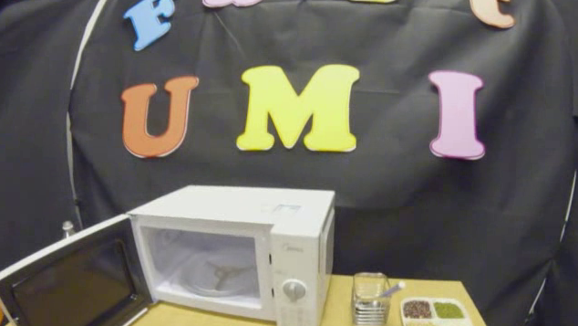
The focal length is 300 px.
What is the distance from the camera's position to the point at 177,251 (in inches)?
27.14

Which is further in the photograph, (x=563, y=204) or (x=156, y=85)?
(x=156, y=85)

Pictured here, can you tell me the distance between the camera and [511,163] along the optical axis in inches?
26.55

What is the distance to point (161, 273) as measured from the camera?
617 mm

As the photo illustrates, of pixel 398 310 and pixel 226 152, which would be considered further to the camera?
pixel 226 152

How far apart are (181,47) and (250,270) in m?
0.835

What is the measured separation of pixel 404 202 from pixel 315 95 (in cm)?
43.2

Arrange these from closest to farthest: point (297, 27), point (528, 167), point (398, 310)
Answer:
1. point (398, 310)
2. point (528, 167)
3. point (297, 27)

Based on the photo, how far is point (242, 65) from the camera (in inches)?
34.14

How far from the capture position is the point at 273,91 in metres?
0.852

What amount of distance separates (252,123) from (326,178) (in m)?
0.286

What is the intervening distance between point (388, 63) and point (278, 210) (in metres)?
0.576

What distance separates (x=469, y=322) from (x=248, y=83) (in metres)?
0.931

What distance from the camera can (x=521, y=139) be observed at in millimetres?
661

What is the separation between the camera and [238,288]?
60.9 cm

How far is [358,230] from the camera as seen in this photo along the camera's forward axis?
0.807 metres

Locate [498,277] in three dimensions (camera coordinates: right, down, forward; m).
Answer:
(0.668, 0.373, 0.685)

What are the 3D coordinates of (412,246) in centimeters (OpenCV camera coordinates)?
(36.2, 26.5, 76.5)

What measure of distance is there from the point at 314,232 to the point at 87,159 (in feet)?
3.404

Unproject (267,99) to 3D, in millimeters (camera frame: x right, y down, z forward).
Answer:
(-67, -216, 856)

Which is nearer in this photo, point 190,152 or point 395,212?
point 395,212

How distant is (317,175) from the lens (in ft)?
2.740

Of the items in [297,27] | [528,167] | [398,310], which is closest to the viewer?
[398,310]
